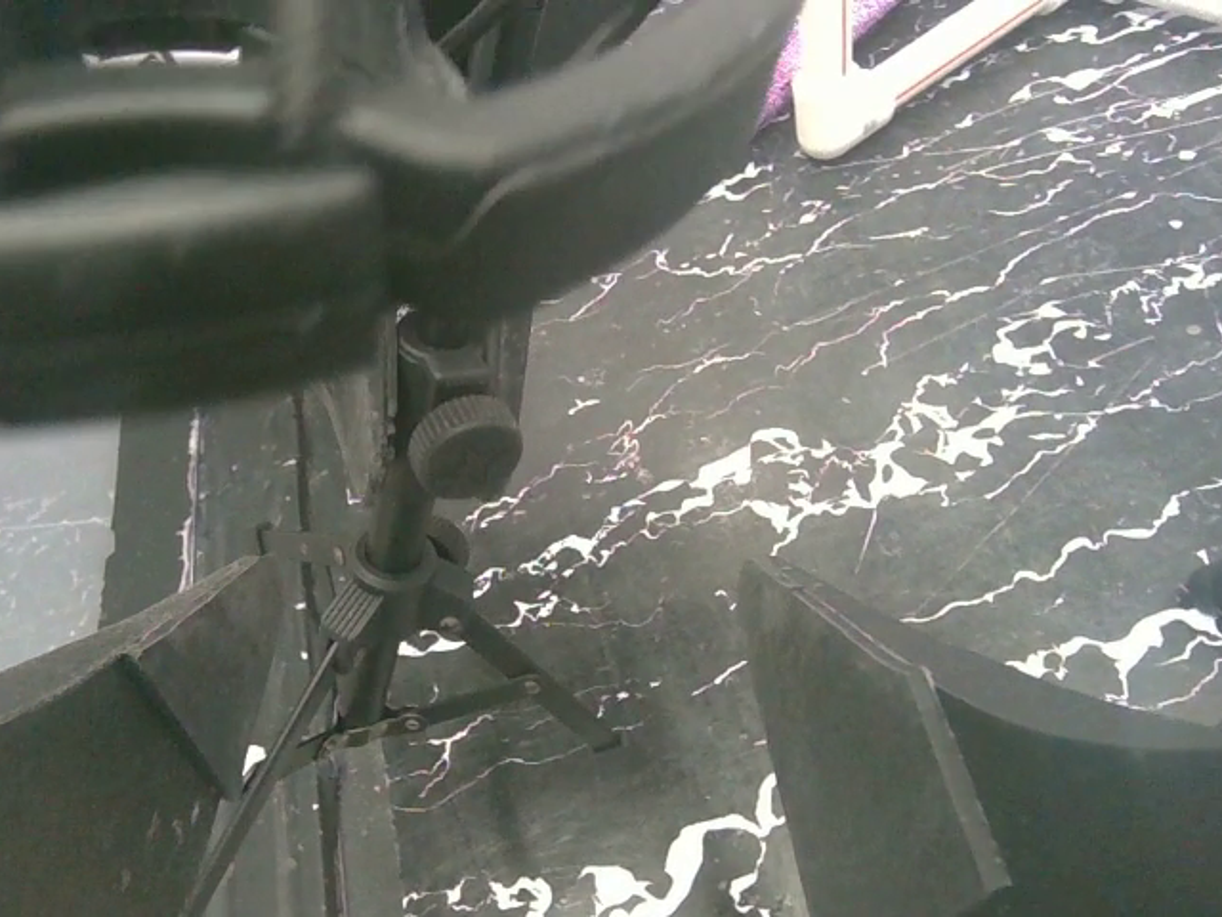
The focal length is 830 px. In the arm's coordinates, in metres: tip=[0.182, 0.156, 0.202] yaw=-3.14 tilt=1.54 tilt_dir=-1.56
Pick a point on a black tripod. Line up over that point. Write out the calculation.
Black tripod: pixel (401, 564)
Where the gripper would land: (662, 836)
Offset right in the picture ~ -0.040 m
Offset up in the picture ~ 0.033 m
Picture right, in the arm's axes = (cos(yaw), sin(yaw)) = (cos(-3.14), sin(-3.14)) = (-1.000, -0.002)
Picture up, in the arm's axes = (-sin(yaw), cos(yaw)) = (0.002, -1.000)
Move = offset right * picture right + offset up * picture up = -0.040 * (-1.000, -0.002) + 0.033 * (0.002, -1.000) = (0.040, -0.033) m
Goal = tip + move = (0.182, 0.156) + (0.040, -0.033) = (0.222, 0.123) m
Length of the move = sqrt(0.040**2 + (-0.033)**2) = 0.052 m
Lined up before the move (within 0.02 m)? 0.052 >= 0.02, so no
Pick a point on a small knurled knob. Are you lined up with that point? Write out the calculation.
Small knurled knob: pixel (464, 453)
Where the gripper would land: (662, 836)
Offset right in the picture ~ -0.007 m
Offset up in the picture ~ 0.024 m
Picture right, in the arm's axes = (cos(yaw), sin(yaw)) = (cos(-3.14), sin(-3.14)) = (-1.000, -0.002)
Picture up, in the arm's axes = (-sin(yaw), cos(yaw)) = (0.002, -1.000)
Move = offset right * picture right + offset up * picture up = -0.007 * (-1.000, -0.002) + 0.024 * (0.002, -1.000) = (0.007, -0.024) m
Goal = tip + move = (0.182, 0.156) + (0.007, -0.024) = (0.189, 0.132) m
Length of the move = sqrt(0.007**2 + (-0.024)**2) = 0.025 m
Lined up (within 0.02 m)? 0.025 >= 0.02, so no
